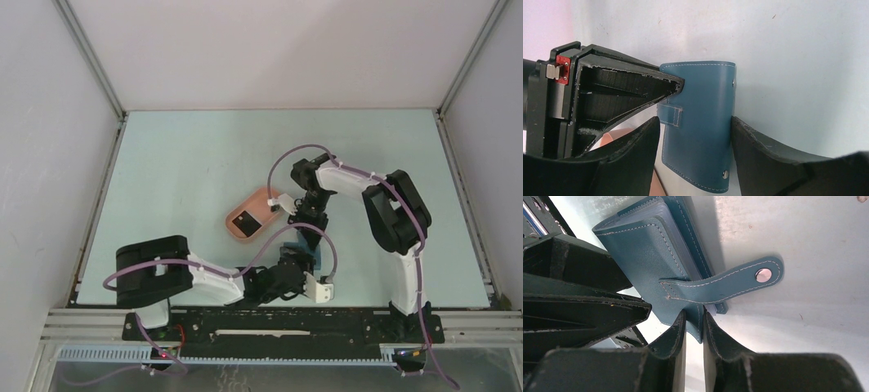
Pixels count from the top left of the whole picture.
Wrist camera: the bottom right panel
Please tell me the depth of pixel (626, 242) as seen from the camera. 0.116 m
With pixel (664, 360) as zero, what's the depth of pixel (735, 352)? 0.028 m
What distance is pixel (640, 247) from the camera at? 0.114 m
Do you think pixel (674, 344) or pixel (718, 296) is closer to the camera? Pixel (674, 344)
From the viewpoint of this shot, is pixel (804, 261) under 0.04 m away? (yes/no) No
What's the length of the vector from pixel (640, 247) to pixel (626, 242)? 0.011 m
